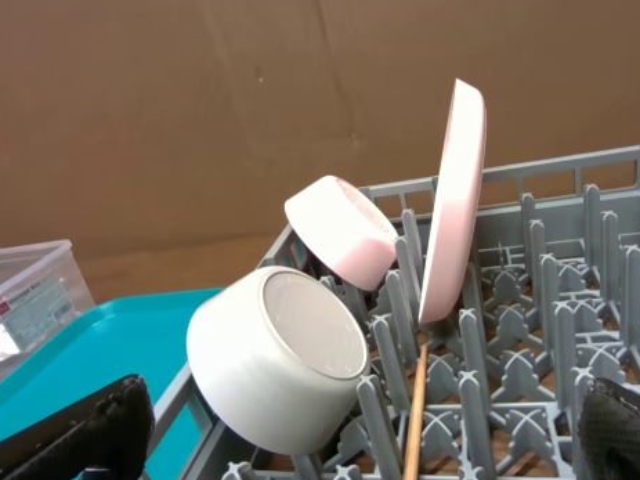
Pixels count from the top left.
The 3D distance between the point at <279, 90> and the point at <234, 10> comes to 11 centimetres.
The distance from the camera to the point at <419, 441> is 27 centimetres.
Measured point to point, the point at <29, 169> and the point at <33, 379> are 44 centimetres apart.
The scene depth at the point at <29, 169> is 80 centimetres.
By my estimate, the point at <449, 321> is 35 centimetres from the camera.
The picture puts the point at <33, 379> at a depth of 51 centimetres.
